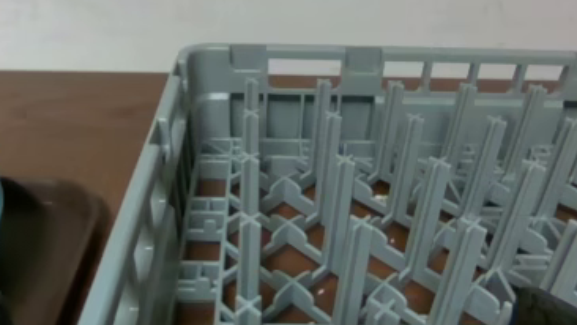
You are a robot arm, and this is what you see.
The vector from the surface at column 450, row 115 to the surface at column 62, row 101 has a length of 38.9 centimetres.
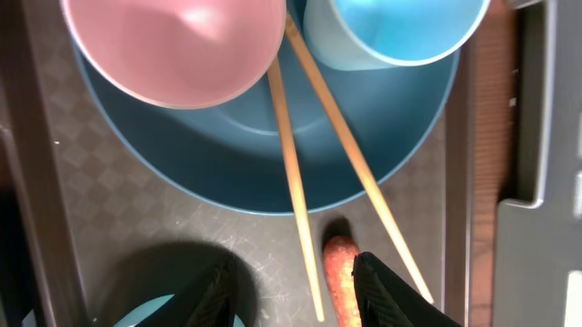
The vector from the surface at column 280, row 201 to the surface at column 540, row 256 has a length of 20.4 centimetres.
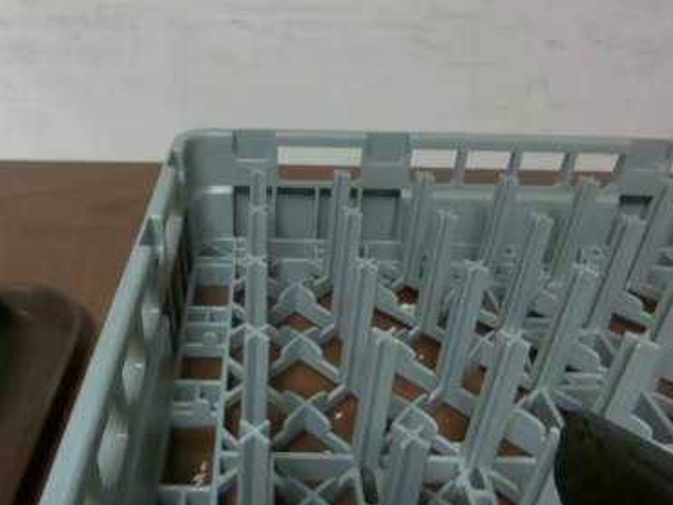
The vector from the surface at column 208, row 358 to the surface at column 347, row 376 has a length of 8.3 centimetres.
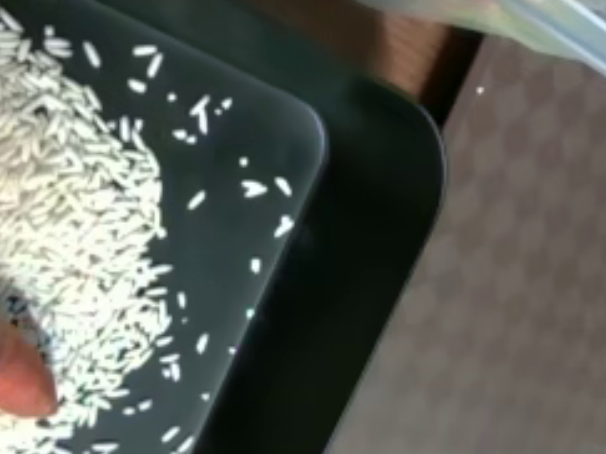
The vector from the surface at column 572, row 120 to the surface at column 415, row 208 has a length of 9.8 centimetres.
